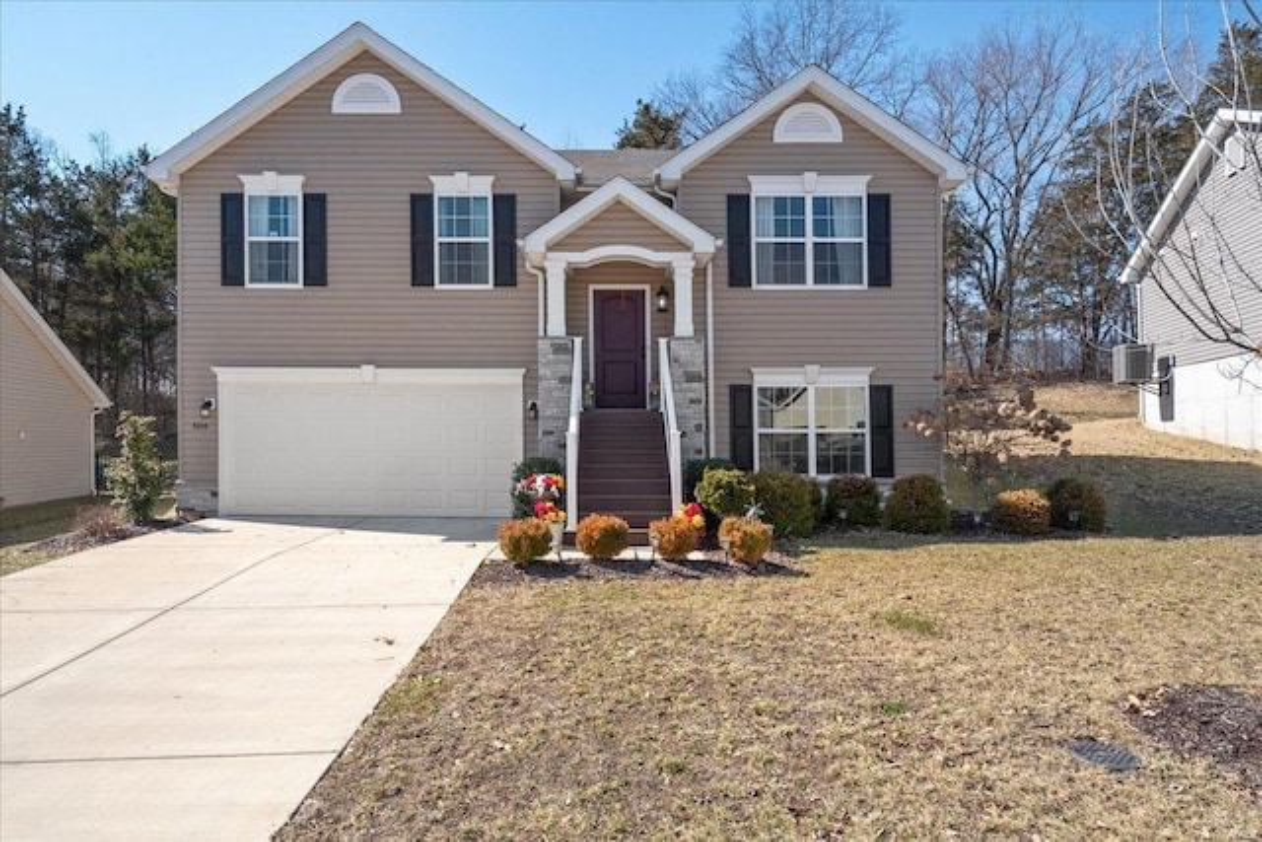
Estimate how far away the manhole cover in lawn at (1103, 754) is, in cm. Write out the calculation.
Edges: (1067, 743), (1139, 766)
True size ≈ 37.4 cm
Size in the image = sqrt((1139 - 1067)^2 + (766 - 743)^2) = 76 px
Focal length ≈ 770 px
Distance = focal length * true size / size in the image = 770 * 37.4 / 76 = 378.9 cm
